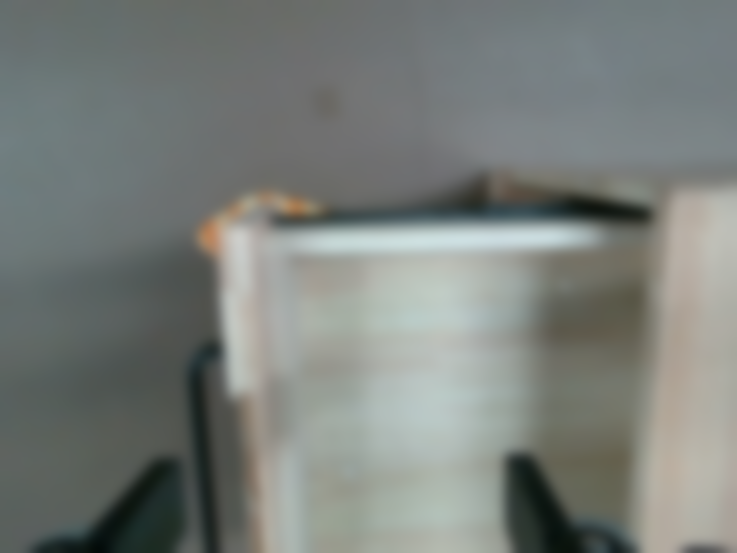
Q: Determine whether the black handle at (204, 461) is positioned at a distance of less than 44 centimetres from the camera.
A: Yes.
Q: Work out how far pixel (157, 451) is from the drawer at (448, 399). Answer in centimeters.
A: 38.7 centimetres
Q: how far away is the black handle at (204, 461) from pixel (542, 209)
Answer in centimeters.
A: I get 27.0 centimetres.
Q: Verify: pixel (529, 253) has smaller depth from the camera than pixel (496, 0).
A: Yes.
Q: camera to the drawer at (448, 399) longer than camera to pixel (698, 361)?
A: Yes.
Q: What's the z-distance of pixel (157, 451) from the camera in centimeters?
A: About 62.7 centimetres.
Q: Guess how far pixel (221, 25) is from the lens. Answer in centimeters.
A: It's roughly 53.6 centimetres from the lens.
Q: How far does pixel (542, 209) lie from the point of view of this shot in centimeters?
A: 35.2 centimetres from the camera.
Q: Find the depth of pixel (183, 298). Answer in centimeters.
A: Approximately 59.2 centimetres.
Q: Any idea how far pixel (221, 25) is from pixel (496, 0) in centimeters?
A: Estimated: 27.9 centimetres.
